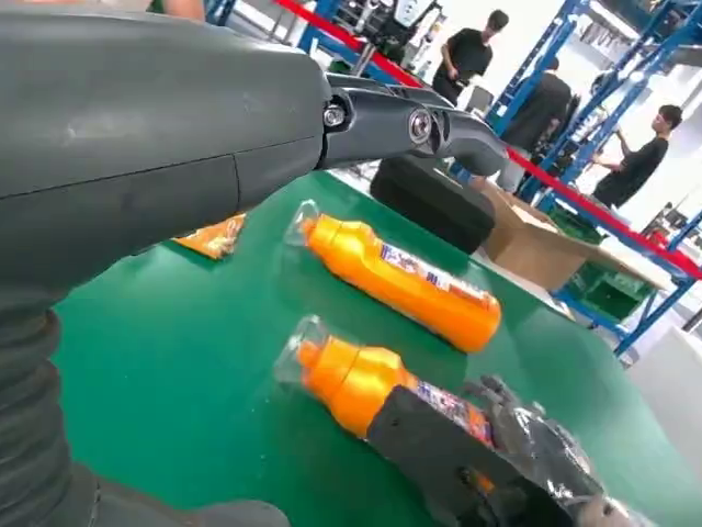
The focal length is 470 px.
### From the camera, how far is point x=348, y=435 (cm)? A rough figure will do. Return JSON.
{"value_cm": 39}

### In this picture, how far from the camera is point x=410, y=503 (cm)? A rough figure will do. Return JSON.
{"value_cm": 36}

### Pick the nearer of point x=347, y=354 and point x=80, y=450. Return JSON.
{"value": "point x=80, y=450"}

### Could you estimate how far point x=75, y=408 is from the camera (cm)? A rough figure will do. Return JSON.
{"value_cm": 30}

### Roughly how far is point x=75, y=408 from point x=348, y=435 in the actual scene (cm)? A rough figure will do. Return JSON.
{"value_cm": 20}

